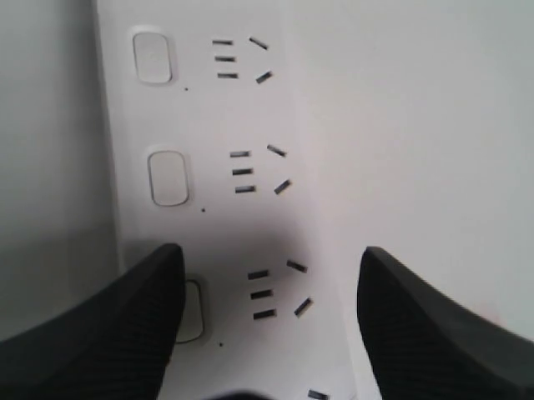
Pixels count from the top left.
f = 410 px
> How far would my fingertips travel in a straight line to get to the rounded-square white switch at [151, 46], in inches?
3.4
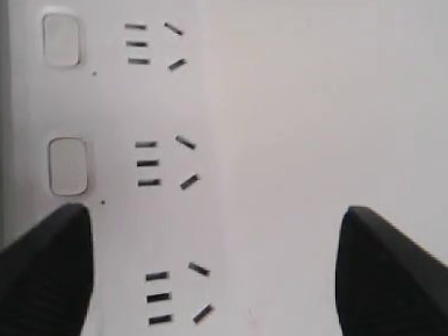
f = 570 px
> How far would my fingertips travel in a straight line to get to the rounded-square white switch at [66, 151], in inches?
2.8
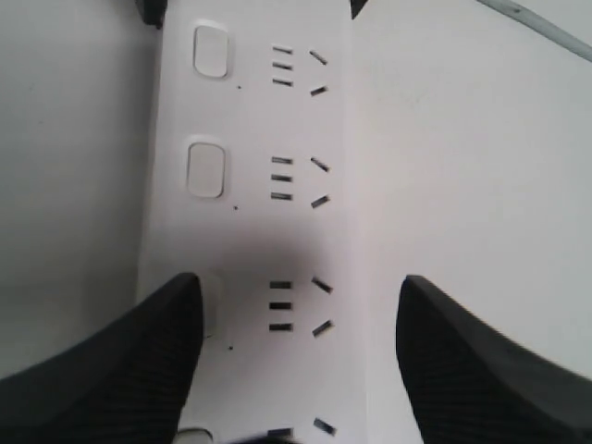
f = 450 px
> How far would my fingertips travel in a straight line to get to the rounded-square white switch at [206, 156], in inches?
2.3
